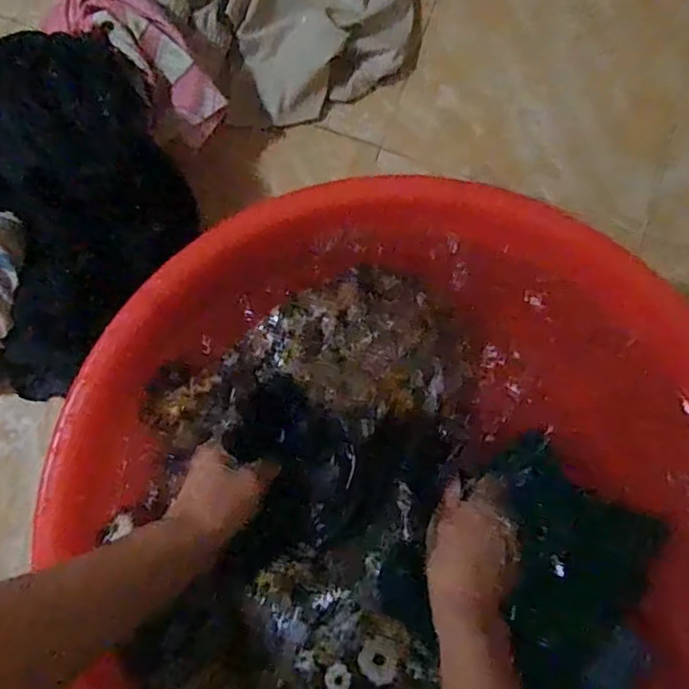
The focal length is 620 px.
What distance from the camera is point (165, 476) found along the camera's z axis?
1.523 ft

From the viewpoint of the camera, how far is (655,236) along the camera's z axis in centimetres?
68.9

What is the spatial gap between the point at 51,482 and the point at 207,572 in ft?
0.436

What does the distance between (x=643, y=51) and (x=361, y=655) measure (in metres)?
0.717

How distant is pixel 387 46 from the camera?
2.237 feet

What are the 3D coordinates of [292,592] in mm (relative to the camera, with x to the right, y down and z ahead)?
(-38, 177, 441)

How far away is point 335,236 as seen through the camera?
505 mm

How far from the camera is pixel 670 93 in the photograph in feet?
2.367

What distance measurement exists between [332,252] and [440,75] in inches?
13.00

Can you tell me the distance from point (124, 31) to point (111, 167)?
0.456 feet

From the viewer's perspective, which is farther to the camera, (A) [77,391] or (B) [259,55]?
(B) [259,55]

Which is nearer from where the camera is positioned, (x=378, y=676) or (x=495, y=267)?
(x=378, y=676)

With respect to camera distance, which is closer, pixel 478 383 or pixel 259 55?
pixel 478 383

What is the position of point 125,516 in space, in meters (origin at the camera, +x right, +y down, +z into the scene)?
(-0.163, 0.127, 0.448)

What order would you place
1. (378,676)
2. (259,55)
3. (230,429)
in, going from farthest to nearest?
(259,55) → (230,429) → (378,676)

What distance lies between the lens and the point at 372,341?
515 mm

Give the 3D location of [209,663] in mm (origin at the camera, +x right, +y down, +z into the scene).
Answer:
(-99, 234, 450)

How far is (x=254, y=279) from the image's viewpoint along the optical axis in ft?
1.625

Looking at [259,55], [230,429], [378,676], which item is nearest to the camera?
[378,676]

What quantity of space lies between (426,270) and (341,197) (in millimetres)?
93

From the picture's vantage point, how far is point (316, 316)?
1.670 feet

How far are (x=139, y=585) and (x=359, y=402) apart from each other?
0.711 ft

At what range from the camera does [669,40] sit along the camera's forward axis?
73.8 centimetres
